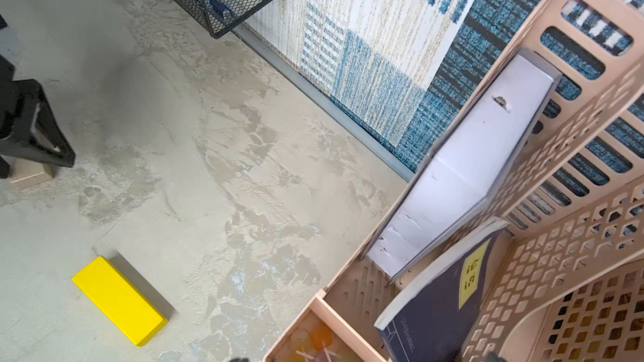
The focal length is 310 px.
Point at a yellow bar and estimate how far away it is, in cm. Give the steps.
Position in the image: (100, 281)
Edges: (86, 267), (154, 335)
Apparent span = sqrt((154 - 86)^2 + (335 - 267)^2) = 96 px
True span: about 9.4 cm
Depth = focal length * true span / apparent span = 310 * 9.4 / 96 = 30.4 cm
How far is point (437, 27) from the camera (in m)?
0.338
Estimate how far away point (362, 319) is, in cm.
36.3
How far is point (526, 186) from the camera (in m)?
0.260
